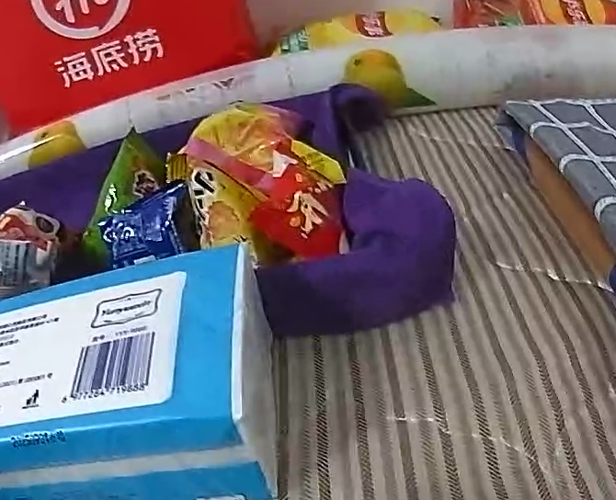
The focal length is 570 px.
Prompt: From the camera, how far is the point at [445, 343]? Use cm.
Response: Around 24.3 cm.

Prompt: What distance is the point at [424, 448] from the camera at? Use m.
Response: Around 0.201 m.

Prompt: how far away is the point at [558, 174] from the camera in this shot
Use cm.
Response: Around 29.4 cm.

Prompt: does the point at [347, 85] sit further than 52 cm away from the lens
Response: No.

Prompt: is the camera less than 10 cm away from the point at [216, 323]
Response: No.

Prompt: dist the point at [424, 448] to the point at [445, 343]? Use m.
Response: Around 0.056 m.

